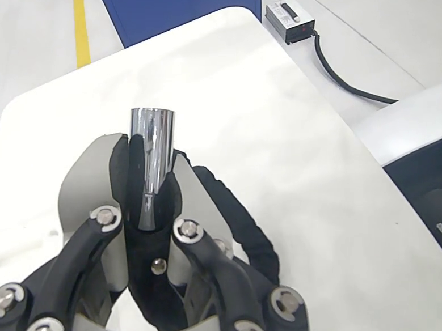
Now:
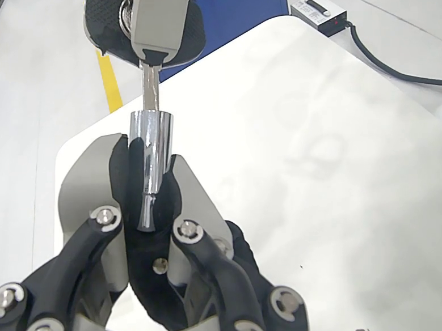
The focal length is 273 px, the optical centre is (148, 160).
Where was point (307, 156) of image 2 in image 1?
[223, 133]
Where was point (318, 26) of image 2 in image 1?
[286, 30]
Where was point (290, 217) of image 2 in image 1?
hidden
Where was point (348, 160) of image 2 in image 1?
[255, 141]
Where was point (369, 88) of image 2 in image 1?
[289, 81]
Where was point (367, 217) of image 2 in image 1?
[257, 190]
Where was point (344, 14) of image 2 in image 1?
[312, 22]
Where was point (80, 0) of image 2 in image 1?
out of view
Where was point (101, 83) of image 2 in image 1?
[74, 51]
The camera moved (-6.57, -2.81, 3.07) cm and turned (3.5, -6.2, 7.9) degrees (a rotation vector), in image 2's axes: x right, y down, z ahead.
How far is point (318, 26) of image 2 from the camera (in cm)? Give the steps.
In image 1: (286, 30)
Lens distortion: too large to triangulate
Depth by eye ~ 118.7 cm
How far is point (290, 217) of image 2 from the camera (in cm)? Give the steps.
In image 1: hidden, so can't triangulate
Depth by eye ~ 33.7 cm
